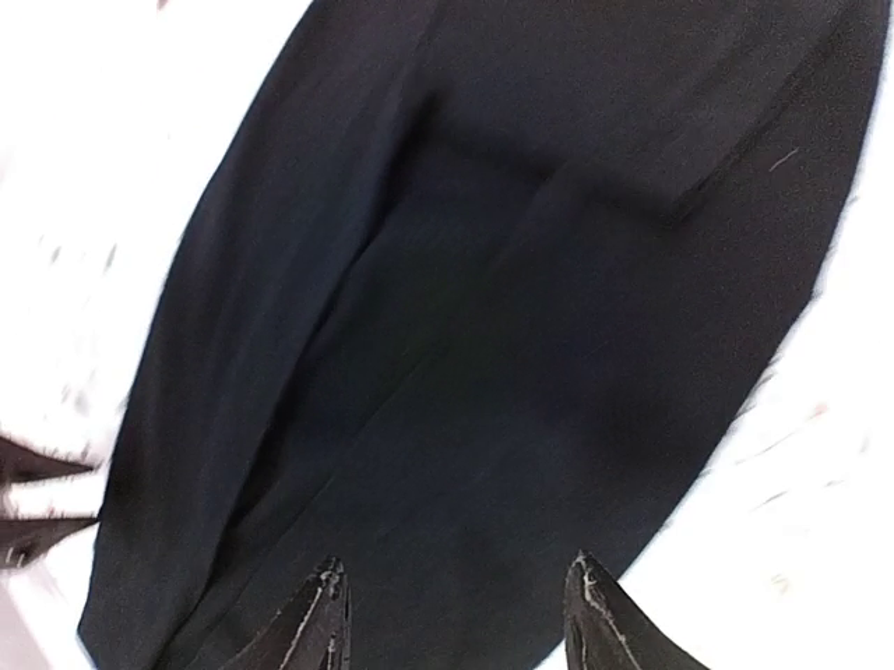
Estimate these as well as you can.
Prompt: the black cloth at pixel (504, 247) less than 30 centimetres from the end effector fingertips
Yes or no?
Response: Yes.

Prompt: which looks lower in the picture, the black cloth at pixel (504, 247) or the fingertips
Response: The fingertips.

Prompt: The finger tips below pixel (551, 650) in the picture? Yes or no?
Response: No.

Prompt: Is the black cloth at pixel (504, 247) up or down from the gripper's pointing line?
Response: Up.

